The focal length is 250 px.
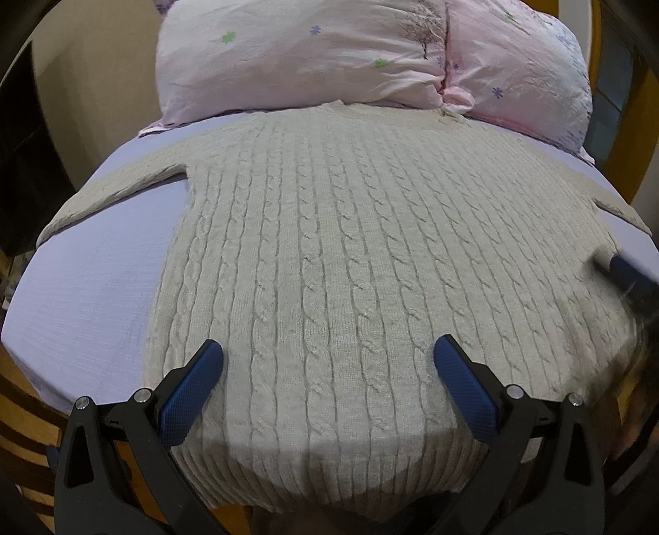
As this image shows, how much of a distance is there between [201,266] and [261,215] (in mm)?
54

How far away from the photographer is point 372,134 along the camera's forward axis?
0.833ft

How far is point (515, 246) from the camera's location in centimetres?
14.5

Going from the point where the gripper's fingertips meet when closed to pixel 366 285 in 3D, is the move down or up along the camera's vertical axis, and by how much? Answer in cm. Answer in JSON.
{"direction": "up", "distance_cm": 2.8}

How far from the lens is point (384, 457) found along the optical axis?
3.05 inches

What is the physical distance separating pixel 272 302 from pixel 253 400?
0.162 feet

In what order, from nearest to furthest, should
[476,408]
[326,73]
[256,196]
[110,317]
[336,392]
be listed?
[476,408]
[336,392]
[110,317]
[256,196]
[326,73]

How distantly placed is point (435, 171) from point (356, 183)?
0.09 meters

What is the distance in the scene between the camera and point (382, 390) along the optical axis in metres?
0.10

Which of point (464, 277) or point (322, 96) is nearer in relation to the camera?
point (464, 277)

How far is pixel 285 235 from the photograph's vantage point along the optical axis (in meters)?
0.15

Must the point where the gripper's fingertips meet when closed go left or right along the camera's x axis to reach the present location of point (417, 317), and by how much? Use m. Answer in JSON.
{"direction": "right", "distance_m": 0.047}

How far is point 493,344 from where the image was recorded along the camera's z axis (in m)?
0.10

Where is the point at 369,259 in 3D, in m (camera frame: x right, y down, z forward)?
(0.026, -0.007, 0.138)

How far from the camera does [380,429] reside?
84 mm

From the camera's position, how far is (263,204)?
0.17 metres

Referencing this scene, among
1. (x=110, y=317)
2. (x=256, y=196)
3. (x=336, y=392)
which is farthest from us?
(x=256, y=196)

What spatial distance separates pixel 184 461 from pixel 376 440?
85 millimetres

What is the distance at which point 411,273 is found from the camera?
0.13 metres

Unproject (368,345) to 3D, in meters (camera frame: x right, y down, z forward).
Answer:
(0.021, 0.033, 0.108)

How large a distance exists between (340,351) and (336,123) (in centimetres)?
28.1

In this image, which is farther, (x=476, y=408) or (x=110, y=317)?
(x=110, y=317)

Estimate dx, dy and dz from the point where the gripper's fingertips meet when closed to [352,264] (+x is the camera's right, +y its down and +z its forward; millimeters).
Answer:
(17, -39, 6)

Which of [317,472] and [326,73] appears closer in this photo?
[317,472]

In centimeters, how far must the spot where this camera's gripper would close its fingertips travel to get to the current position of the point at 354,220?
7.7

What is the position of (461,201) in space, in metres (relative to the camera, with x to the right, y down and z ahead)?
(0.113, -0.057, 0.175)

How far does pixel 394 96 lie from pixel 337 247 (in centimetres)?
36.4
